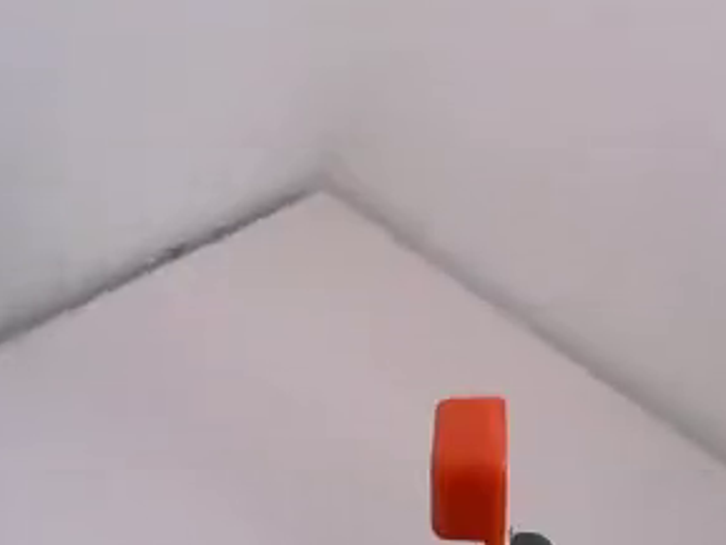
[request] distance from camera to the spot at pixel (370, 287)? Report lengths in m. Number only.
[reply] 0.932
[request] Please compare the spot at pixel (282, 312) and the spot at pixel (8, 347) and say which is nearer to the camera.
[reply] spot at pixel (8, 347)
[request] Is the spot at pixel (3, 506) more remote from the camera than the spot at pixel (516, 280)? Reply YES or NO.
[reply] NO.
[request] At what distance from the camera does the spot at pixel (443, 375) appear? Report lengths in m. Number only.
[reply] 0.857
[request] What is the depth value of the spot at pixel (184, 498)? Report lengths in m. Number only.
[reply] 0.617
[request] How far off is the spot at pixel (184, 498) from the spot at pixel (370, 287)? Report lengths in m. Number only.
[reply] 0.357
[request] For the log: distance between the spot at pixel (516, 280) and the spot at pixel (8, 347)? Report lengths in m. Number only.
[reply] 0.509
